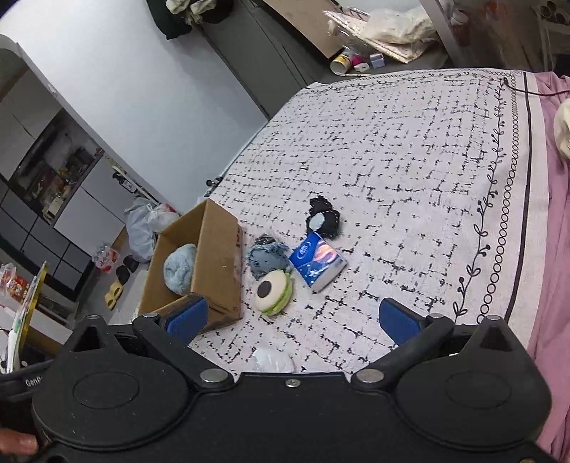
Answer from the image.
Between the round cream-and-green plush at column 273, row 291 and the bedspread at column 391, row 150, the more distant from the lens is the bedspread.
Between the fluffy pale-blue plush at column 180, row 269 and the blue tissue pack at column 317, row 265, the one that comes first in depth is the blue tissue pack.
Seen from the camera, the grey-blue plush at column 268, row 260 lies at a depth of 36.0 cm.
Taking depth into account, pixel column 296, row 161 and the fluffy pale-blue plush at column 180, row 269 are 30.6 cm apart.
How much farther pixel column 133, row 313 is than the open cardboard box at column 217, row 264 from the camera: 102.3 cm.
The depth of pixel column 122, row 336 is 7.2 cm.
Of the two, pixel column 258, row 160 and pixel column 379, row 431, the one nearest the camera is pixel column 379, row 431.
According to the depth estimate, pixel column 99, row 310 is 180.5 cm from the camera.
